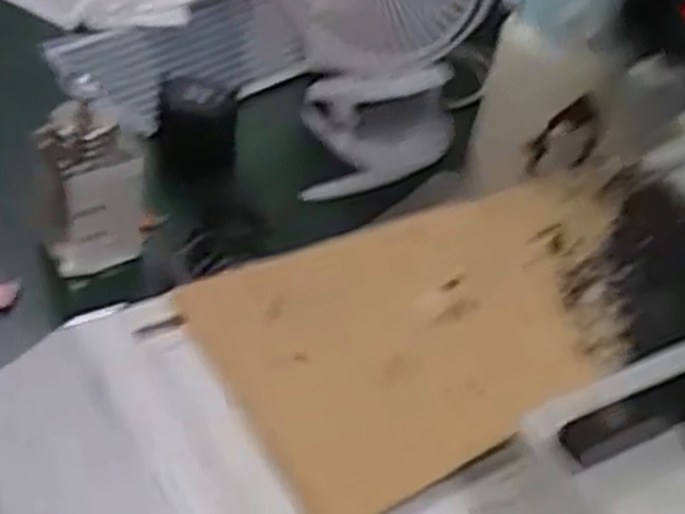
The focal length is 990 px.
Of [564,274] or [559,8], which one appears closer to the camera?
[564,274]

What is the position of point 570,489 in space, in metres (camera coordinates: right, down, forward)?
(0.064, 0.065, 0.283)

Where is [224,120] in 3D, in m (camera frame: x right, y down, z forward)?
(-0.081, -0.094, 0.675)

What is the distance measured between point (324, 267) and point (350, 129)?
33.6 centimetres

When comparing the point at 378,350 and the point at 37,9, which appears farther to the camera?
the point at 37,9

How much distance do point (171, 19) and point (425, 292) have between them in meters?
0.517

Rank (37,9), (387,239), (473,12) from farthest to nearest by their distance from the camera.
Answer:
(37,9)
(473,12)
(387,239)

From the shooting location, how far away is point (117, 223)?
0.571 meters

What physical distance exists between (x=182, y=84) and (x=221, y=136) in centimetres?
4.9

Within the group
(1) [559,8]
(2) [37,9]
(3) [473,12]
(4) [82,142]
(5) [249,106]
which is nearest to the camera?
(4) [82,142]

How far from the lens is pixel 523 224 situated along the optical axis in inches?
16.65

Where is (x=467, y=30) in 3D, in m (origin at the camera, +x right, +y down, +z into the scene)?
(0.084, -0.154, 0.674)

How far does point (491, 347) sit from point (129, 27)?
55.0 centimetres

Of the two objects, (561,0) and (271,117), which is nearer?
(561,0)

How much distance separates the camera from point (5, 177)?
2.101ft

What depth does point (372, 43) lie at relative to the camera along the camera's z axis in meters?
0.713

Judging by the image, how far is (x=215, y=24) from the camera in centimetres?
82.5

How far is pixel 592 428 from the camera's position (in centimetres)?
28.1

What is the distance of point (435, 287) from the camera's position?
386 millimetres

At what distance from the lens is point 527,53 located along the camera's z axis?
62.7cm

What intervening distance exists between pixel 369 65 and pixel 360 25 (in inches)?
1.65

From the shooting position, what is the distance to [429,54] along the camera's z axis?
0.677 metres

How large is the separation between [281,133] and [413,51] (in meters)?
0.133
